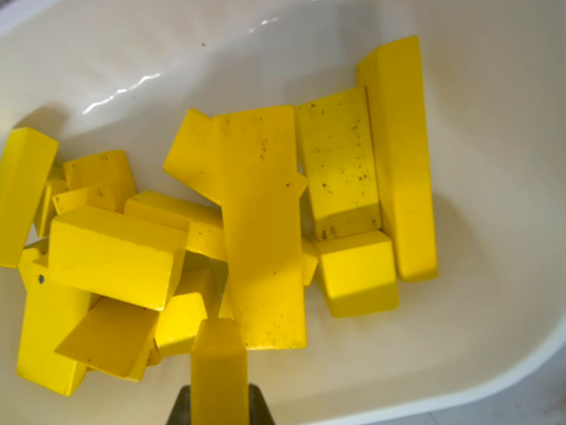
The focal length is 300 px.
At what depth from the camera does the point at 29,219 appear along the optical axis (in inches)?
4.75

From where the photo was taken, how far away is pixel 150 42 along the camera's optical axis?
0.396 ft

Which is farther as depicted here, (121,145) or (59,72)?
(121,145)

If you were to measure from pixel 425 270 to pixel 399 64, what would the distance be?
0.254ft

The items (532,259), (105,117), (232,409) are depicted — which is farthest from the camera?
(105,117)

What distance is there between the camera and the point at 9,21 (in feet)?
0.258

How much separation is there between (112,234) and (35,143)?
0.214 ft

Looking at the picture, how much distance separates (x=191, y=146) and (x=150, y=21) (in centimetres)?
4.5

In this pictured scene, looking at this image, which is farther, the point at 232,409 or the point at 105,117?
the point at 105,117

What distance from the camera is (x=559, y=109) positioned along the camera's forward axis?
4.05 inches

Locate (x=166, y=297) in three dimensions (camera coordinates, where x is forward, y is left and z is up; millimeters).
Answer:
(111, 46, -31)

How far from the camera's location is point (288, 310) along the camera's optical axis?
0.406 feet

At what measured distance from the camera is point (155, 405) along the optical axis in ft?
0.437

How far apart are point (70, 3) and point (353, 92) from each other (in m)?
0.108

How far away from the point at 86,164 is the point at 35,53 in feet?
0.167

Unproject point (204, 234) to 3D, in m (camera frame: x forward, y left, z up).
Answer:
(0.132, 0.036, -0.010)

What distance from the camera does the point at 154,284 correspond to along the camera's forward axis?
10.8 centimetres

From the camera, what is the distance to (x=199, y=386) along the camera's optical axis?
6.9 cm

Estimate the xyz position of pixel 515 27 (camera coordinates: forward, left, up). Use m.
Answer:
(0.107, -0.065, 0.049)

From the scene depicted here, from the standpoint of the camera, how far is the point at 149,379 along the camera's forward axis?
0.144 m

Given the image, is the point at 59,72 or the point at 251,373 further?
the point at 251,373

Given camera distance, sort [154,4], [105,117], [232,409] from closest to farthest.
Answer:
[232,409] → [154,4] → [105,117]

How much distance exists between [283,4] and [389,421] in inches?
8.76
